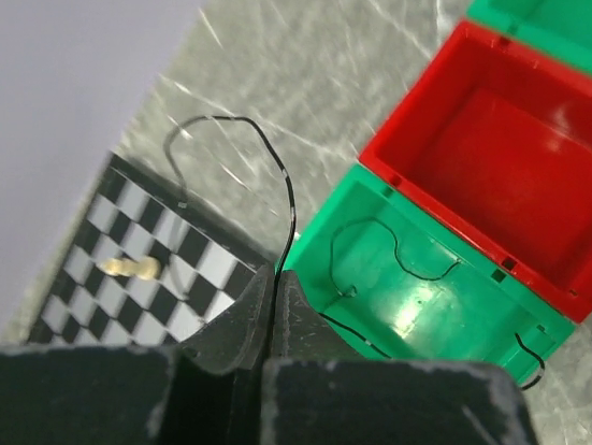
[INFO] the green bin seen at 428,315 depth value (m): 0.343
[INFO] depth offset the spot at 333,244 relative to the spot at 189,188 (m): -0.129
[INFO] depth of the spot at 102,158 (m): 0.545
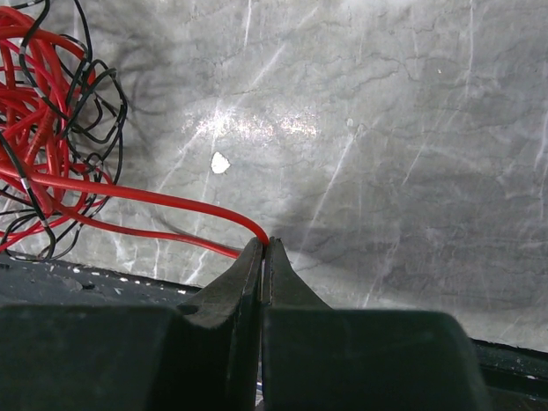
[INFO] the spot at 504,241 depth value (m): 0.123
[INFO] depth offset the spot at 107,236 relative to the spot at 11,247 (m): -0.041
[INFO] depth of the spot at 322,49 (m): 0.117
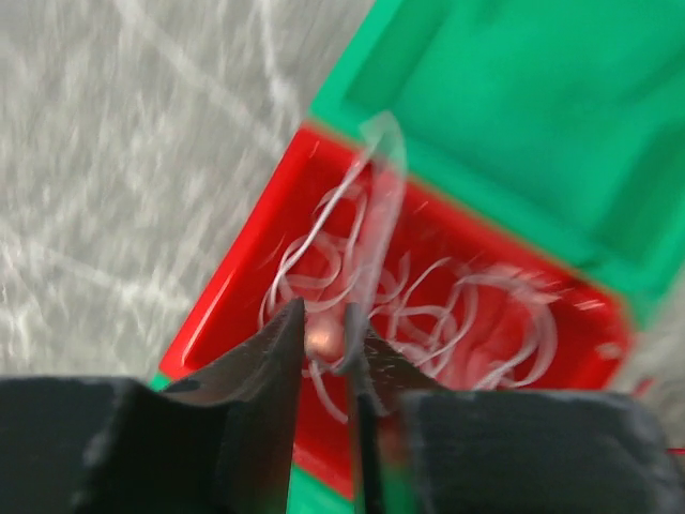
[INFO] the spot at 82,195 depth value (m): 0.263
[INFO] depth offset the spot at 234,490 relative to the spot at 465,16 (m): -0.176
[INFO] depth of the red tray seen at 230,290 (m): 0.173
